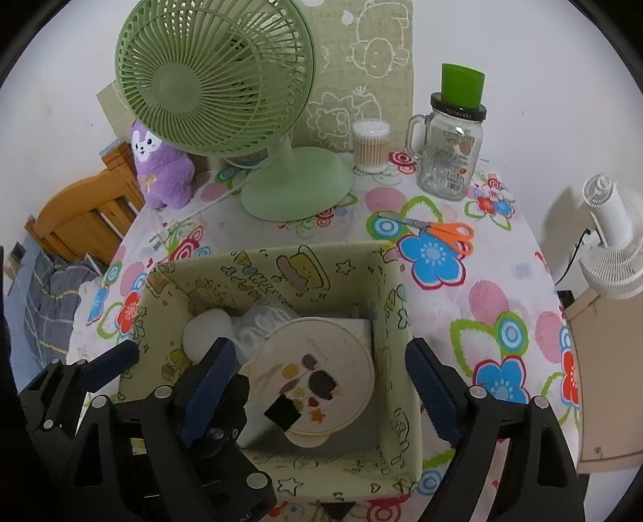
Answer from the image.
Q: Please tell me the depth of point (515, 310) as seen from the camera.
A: Around 21.0 cm.
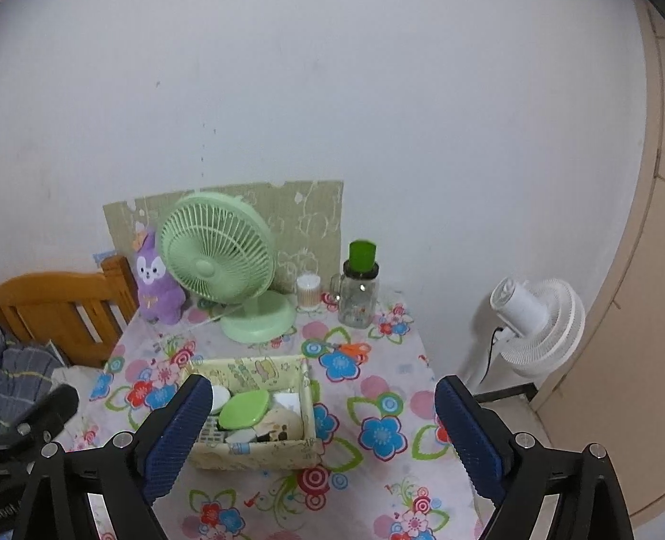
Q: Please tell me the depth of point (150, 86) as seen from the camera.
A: Around 44.6 cm.
